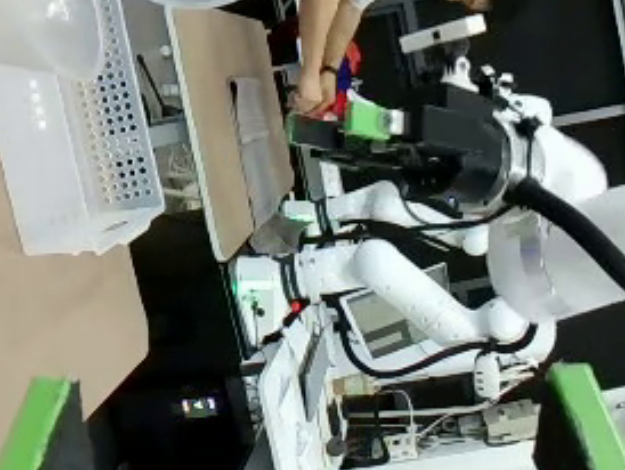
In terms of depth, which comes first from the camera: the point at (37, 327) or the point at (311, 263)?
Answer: The point at (37, 327).
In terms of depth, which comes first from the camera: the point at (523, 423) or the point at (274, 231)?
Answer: The point at (274, 231).
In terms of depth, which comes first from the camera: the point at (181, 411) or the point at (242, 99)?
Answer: The point at (242, 99).
